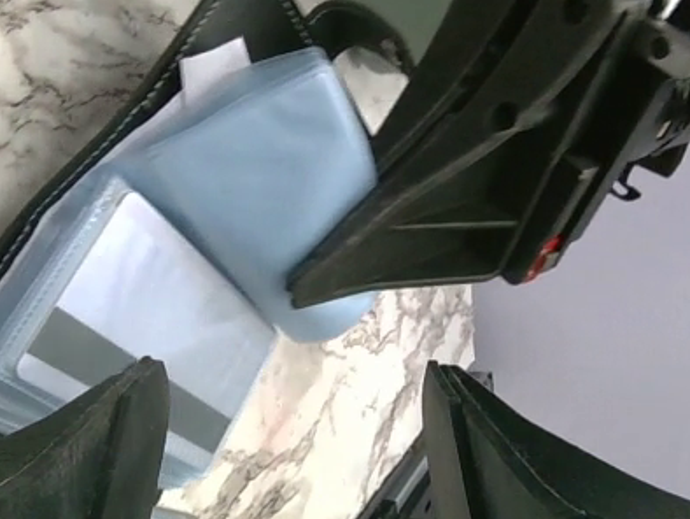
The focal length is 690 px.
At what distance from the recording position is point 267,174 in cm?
18.4

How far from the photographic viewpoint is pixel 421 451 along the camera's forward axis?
1.796 ft

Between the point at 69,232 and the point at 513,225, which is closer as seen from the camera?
the point at 69,232

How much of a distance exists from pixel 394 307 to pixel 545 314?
0.955ft

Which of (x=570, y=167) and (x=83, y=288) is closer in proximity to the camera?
(x=83, y=288)

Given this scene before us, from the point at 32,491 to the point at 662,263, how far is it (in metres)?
0.69

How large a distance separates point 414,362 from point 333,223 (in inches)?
13.73

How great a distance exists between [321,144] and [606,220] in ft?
1.88

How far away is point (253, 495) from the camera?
31.1 centimetres

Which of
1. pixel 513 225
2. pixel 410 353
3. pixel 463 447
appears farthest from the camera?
pixel 410 353

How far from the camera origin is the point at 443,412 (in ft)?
0.42

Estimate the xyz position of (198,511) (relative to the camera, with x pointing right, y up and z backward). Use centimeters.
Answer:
(-5.9, -10.2, -27.2)

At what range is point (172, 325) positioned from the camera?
195mm

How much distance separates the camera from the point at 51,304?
0.16 m

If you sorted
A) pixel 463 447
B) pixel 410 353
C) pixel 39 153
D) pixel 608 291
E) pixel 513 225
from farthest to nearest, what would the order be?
pixel 608 291 > pixel 410 353 > pixel 513 225 > pixel 39 153 > pixel 463 447

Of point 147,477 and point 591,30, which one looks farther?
point 591,30

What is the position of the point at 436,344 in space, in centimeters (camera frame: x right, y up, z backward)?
(7.9, -7.4, -59.6)

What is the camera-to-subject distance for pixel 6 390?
0.16 meters

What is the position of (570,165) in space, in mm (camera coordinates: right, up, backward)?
(70, 29, -216)

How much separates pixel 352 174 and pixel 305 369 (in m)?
0.19

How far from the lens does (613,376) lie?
712 millimetres

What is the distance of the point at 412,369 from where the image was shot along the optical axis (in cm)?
53.2

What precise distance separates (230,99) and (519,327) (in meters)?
0.61
